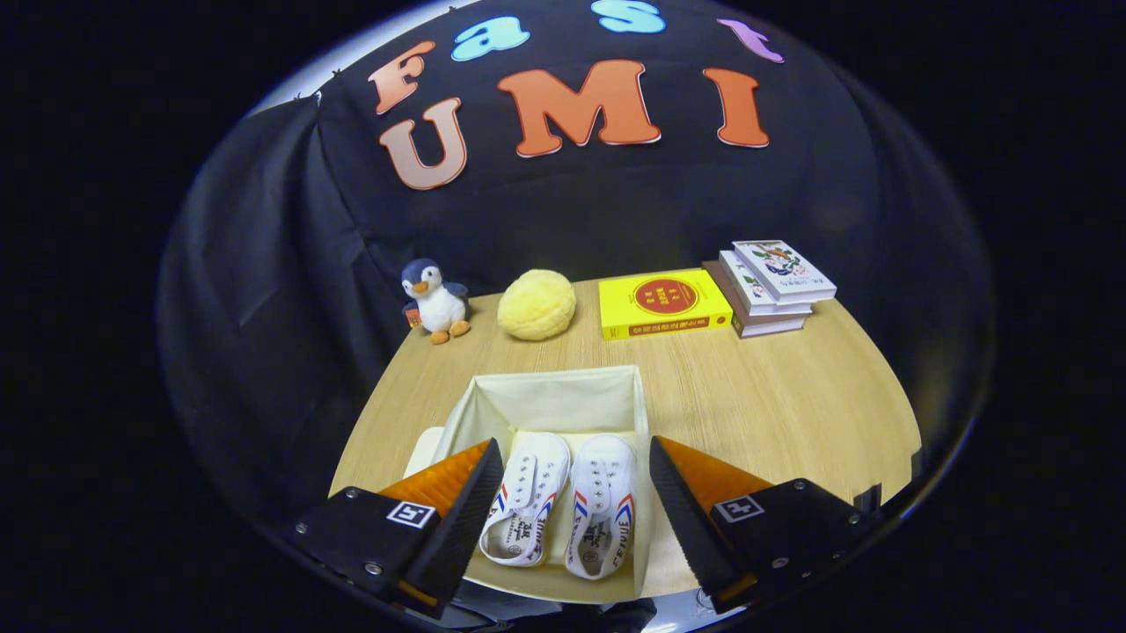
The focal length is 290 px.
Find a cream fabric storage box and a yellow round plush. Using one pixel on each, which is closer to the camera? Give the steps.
Cream fabric storage box: pixel (552, 396), depth ≈ 31.9 cm
Yellow round plush: pixel (536, 305), depth ≈ 53.5 cm
Comparison: 31.9 < 53.5
Closer to the camera: cream fabric storage box
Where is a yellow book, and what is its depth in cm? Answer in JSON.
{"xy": [663, 305], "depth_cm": 55.3}
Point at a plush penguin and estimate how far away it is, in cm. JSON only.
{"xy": [435, 302], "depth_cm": 61.0}
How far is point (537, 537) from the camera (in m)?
0.225
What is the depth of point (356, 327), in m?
0.822
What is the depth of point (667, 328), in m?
0.531
